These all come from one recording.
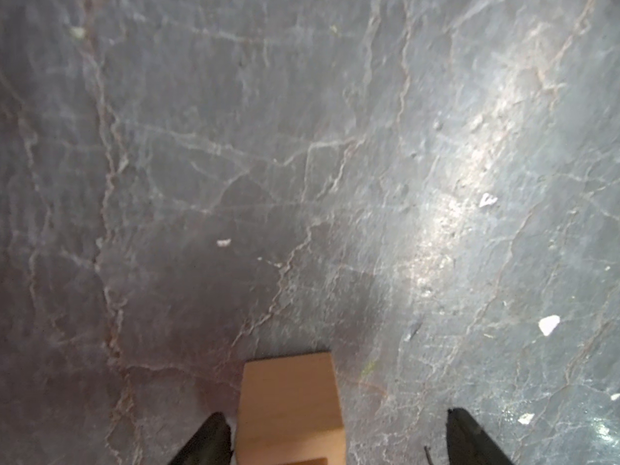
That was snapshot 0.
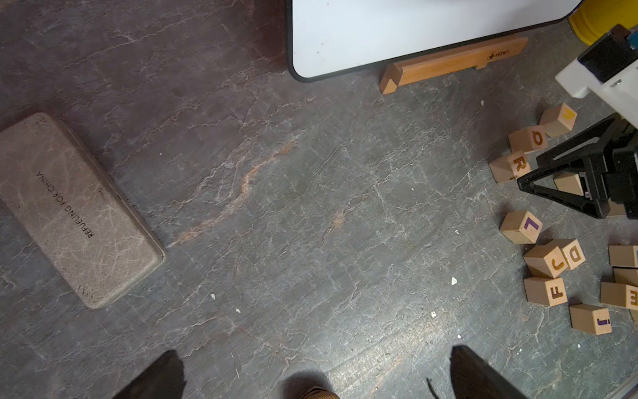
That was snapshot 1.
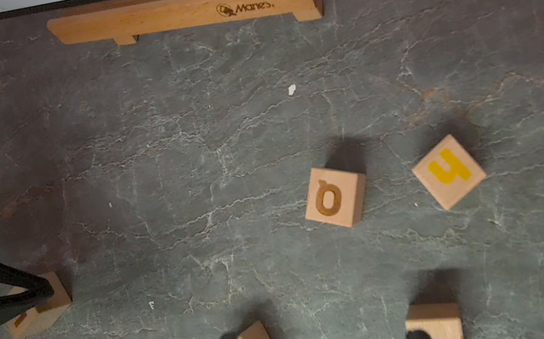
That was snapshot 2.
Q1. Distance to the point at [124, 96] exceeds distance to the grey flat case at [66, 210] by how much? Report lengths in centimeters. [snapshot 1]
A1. Roughly 5.6 cm

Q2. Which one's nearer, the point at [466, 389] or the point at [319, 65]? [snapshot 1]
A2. The point at [466, 389]

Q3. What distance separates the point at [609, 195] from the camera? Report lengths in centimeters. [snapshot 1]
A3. Roughly 25.3 cm

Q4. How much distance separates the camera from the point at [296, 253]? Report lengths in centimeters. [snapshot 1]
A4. Roughly 30.5 cm

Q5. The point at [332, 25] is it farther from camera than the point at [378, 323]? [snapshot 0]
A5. No

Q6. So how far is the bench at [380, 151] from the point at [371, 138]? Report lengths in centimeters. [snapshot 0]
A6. Roughly 0.4 cm

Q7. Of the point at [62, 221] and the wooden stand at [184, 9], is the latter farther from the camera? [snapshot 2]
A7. No

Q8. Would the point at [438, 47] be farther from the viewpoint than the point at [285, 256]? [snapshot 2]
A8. No

